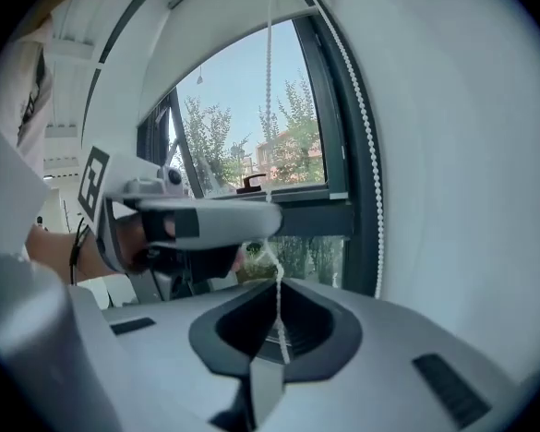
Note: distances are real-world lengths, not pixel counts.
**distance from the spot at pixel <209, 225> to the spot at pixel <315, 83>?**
307 millimeters.

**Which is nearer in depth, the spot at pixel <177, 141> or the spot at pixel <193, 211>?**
The spot at pixel <193, 211>.

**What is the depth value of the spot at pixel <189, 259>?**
138 millimeters.

